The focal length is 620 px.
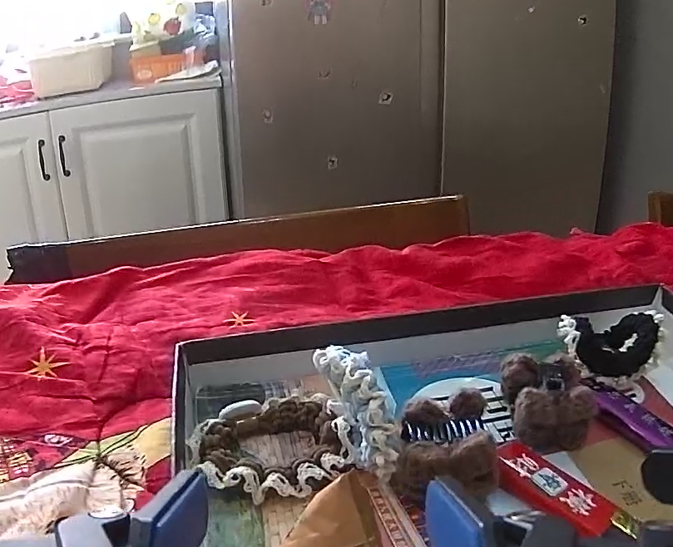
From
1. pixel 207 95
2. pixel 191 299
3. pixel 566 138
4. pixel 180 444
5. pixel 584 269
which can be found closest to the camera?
pixel 180 444

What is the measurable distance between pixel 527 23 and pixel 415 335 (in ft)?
3.858

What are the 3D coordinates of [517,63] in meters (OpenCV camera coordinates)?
(0.410, -0.484, 1.314)

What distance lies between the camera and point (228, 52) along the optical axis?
4.075ft

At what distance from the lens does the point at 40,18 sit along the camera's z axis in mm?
1732

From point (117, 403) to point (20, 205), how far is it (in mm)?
1418

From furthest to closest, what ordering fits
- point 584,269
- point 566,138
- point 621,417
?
point 566,138 → point 584,269 → point 621,417

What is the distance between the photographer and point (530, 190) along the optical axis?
1.439 m

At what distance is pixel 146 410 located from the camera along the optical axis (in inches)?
12.98

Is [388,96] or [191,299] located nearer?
[191,299]

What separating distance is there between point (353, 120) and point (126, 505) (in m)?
1.122

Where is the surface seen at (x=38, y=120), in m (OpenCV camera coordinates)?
(-0.770, -0.417, 1.454)

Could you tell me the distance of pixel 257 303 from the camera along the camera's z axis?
0.430m

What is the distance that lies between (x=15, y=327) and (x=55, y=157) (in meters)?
1.275

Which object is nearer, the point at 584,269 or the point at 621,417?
the point at 621,417

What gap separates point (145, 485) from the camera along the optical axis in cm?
27.8

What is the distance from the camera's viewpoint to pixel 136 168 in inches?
61.70

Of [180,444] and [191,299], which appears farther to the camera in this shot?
[191,299]

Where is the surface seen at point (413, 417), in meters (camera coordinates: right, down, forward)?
(0.036, 0.065, 0.276)

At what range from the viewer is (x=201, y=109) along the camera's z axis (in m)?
1.549

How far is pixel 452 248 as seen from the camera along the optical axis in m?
0.520

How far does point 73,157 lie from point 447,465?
1518 millimetres

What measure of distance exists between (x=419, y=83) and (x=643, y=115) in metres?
0.586
